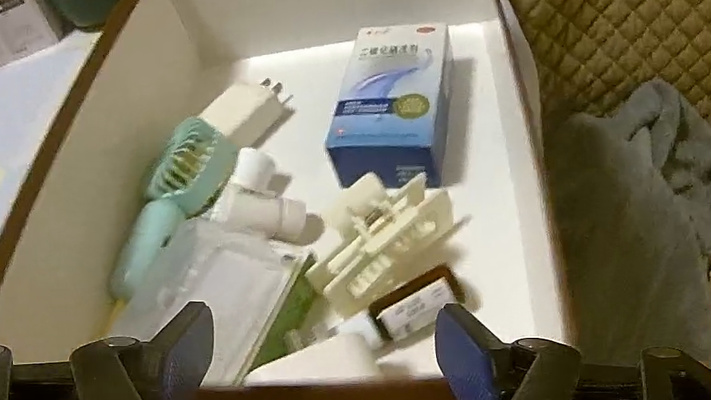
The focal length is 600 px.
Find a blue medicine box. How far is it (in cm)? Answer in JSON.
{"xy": [394, 108], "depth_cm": 35.9}
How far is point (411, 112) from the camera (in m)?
0.35
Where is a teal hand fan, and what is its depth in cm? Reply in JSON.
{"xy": [183, 172], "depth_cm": 36.8}
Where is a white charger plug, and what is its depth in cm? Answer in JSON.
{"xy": [247, 108], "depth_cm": 42.1}
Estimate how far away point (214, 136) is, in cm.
37.9
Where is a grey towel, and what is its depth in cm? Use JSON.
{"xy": [646, 180], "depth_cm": 52.2}
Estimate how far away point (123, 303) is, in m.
0.34
